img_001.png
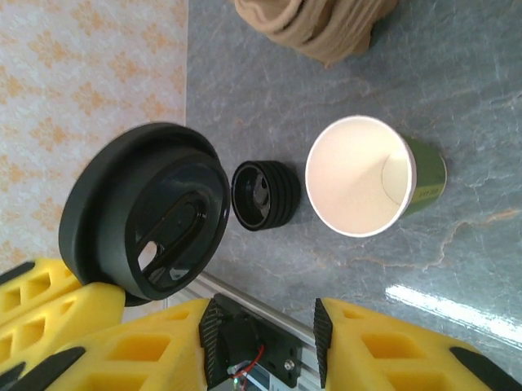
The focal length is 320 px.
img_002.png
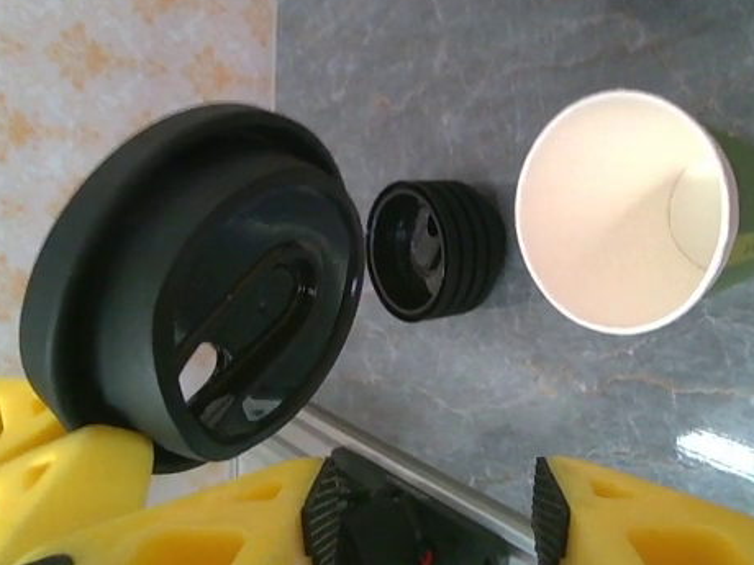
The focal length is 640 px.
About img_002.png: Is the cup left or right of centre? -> right
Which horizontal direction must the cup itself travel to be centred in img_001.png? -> left
